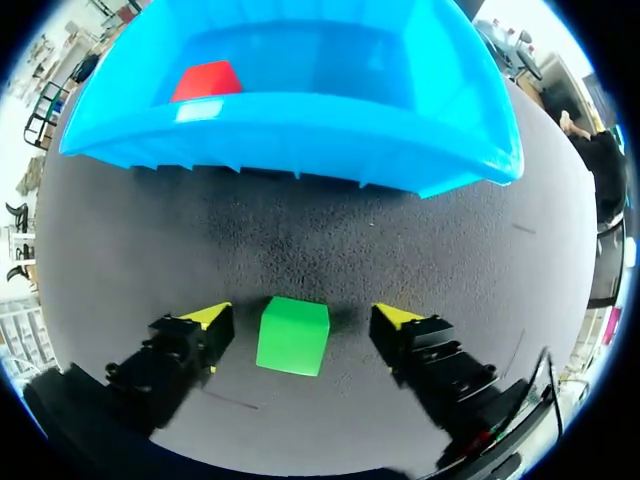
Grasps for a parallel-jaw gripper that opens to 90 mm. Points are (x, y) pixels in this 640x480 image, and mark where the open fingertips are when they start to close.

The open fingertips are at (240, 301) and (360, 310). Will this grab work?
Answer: Yes

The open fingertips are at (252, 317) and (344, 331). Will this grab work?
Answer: Yes

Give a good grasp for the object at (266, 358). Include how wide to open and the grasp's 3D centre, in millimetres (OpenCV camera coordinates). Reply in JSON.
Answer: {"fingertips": [[249, 317], [345, 335]], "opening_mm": 53, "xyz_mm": [-6, 51, 105]}

